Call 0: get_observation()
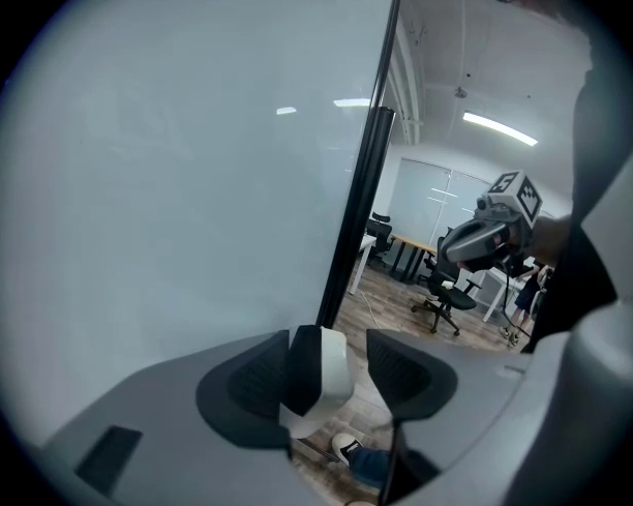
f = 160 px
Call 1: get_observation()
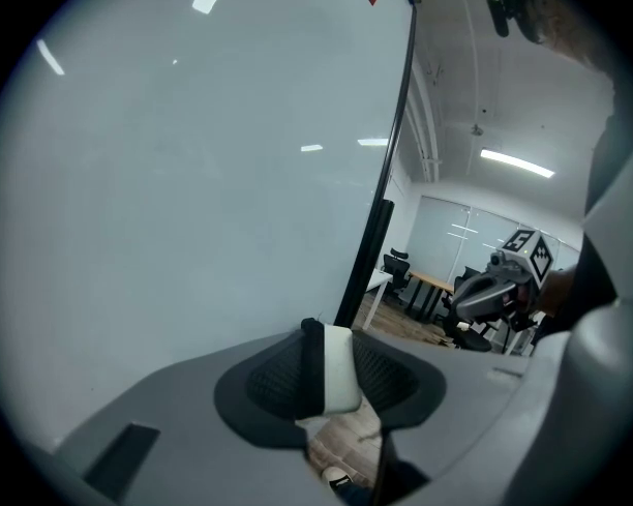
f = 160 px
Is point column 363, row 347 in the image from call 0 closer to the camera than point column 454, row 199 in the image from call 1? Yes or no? Yes.
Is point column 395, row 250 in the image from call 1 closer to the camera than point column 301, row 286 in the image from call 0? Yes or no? No.
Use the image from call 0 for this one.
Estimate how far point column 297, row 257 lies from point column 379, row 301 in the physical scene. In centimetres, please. Approximately 207.4 cm.
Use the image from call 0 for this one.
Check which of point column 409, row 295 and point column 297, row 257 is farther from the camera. Point column 409, row 295.
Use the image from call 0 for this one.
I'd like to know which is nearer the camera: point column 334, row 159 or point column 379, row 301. Point column 334, row 159.
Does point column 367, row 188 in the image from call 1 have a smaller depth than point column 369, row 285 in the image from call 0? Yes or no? Yes.
